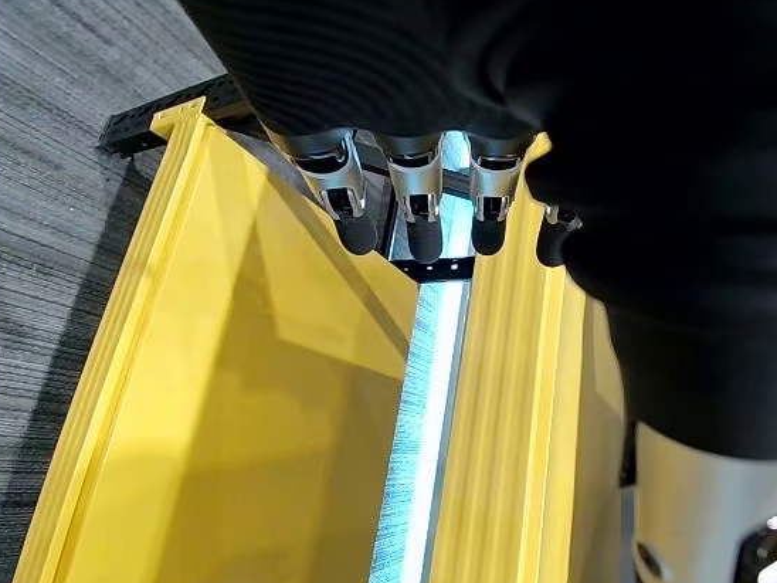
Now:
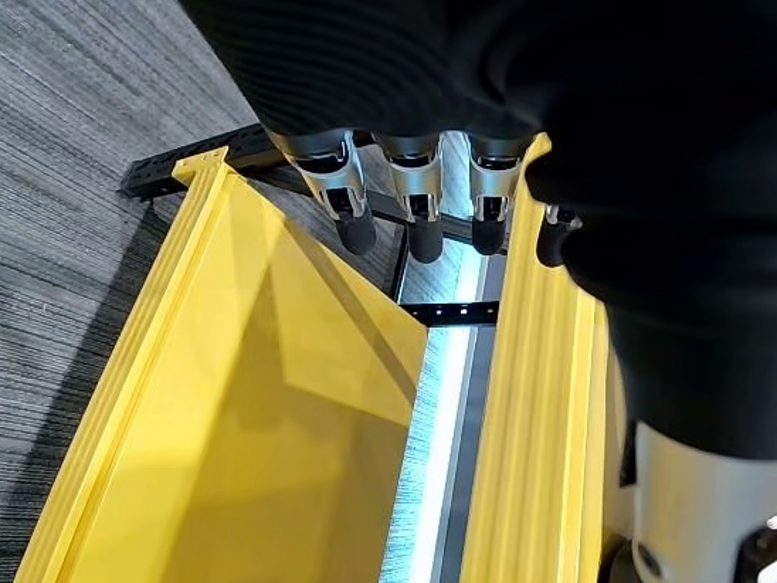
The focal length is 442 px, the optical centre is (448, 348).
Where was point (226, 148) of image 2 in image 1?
[203, 98]
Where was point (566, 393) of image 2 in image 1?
[536, 338]
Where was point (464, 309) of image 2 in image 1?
[455, 265]
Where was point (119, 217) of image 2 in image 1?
[101, 175]
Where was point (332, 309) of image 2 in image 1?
[321, 266]
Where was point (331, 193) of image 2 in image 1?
on the gripper
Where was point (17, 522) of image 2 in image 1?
[28, 475]
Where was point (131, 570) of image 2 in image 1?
[140, 514]
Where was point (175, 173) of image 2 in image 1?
[153, 127]
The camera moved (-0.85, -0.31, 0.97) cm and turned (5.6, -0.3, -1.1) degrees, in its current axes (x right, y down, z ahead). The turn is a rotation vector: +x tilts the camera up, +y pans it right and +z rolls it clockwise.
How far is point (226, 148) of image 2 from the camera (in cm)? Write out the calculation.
Match in image 1: (203, 98)
Lens distortion: small
Without the rotation = (203, 98) rotated by (-5.6, 0.3, 1.1) degrees = (222, 148)
Disparity in x = 222 - 226 = -4 px, too small to triangulate
Depth by eye ~ 37.9 cm
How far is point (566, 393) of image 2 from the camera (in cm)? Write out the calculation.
Match in image 1: (536, 338)
Lens distortion: small
Without the rotation = (536, 338) rotated by (-5.6, 0.3, 1.1) degrees = (538, 383)
Disparity in x = 538 - 566 = -28 px
Pixels from centre = 538 - 448 = 90 px
Depth = (focal length * move right - pixels from centre * move ahead) / disparity = (442 * (-0.85) - 90 * 0.97) / (-28) = (-375.7 - 87.3) / (-28) = -463 / (-28) = 16.5 cm
